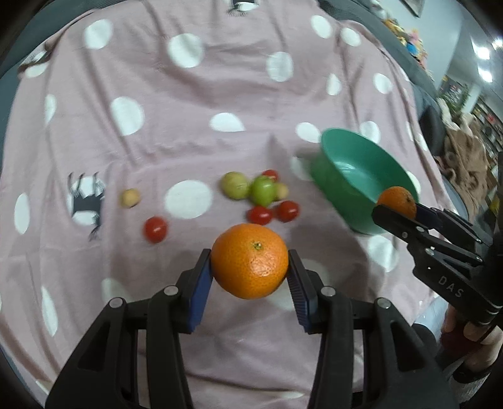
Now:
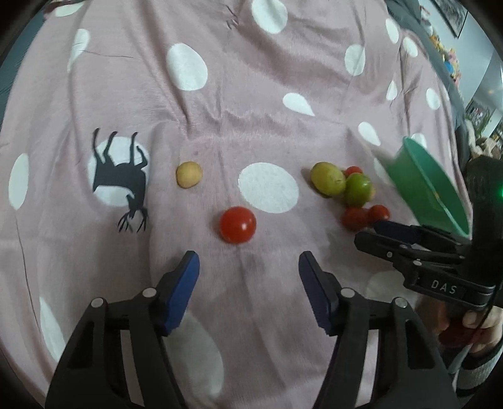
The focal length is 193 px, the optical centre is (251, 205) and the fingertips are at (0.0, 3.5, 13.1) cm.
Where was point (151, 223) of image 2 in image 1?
[103, 234]
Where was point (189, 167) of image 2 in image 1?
[128, 193]
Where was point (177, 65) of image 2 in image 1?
[118, 116]
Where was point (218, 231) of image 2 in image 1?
[145, 235]
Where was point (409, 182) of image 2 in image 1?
[324, 174]
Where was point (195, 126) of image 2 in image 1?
[137, 161]
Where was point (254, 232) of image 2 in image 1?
[167, 234]
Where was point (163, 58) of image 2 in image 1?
[108, 111]
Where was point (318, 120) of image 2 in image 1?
[243, 133]
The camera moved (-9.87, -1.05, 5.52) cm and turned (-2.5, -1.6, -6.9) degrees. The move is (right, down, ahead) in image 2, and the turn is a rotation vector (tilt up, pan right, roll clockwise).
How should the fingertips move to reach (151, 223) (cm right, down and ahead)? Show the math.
Match in image 1: (103, 234)
Lens distortion: too large to triangulate
Estimated depth ≈ 12.2 cm
Right of the camera ≈ -7.0 cm
Down from the camera ≈ 1.2 cm
Offset = (right, down, depth) - fingertips = (-7.0, 1.2, 12.2) - (0.0, 3.5, 13.1) = (-7.0, -2.3, -0.9) cm
Is that point where the fingertips would close? no
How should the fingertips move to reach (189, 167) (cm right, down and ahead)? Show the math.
Match in image 1: (128, 193)
Lens distortion: too large to triangulate
Estimated depth ≈ 17.4 cm
Right of the camera ≈ -5.9 cm
Down from the camera ≈ -3.6 cm
Offset = (right, down, depth) - fingertips = (-5.9, -3.6, 17.4) - (0.0, 3.5, 13.1) = (-5.9, -7.1, 4.3) cm
Is that point where the fingertips would close? no
